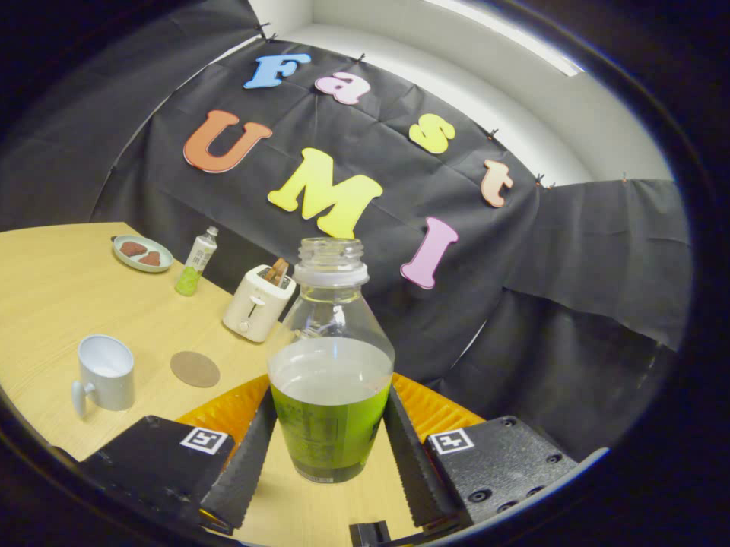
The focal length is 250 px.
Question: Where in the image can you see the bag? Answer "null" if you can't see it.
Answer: null

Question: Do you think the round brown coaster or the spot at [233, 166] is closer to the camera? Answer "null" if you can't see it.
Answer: That's the round brown coaster.

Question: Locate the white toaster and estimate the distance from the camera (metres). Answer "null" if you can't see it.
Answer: [258, 302], 0.505 m

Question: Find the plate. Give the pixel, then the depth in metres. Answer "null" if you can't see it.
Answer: [142, 254], 0.494 m

